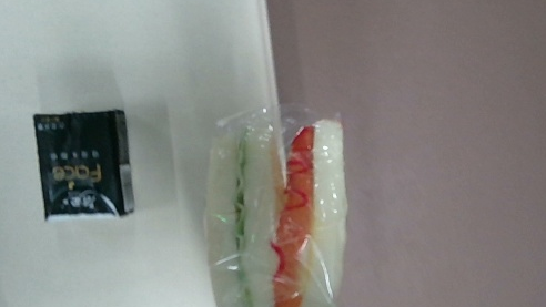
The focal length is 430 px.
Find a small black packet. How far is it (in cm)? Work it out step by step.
Position in the image: (83, 164)
Endpoints: (79, 112), (89, 216)
Apparent size = √((89 - 79)² + (216 - 112)²) = 104 px
Actual size ≈ 7.0 cm
Depth = focal length × actual size / apparent size = 430 × 7.0 / 104 = 28.9 cm
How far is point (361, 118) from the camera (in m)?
0.321
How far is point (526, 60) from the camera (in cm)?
32.4
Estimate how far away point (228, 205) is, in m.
0.139
